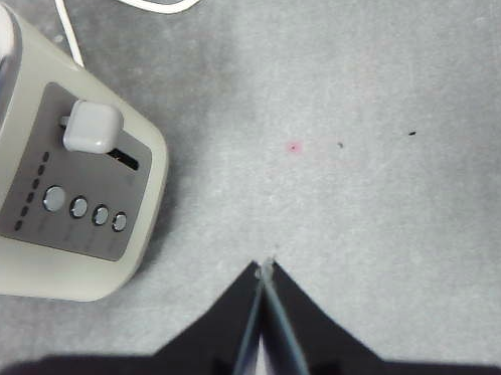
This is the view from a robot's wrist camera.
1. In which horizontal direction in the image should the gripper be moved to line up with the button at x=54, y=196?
Left.
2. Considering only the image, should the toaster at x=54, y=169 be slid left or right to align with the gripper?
Right.
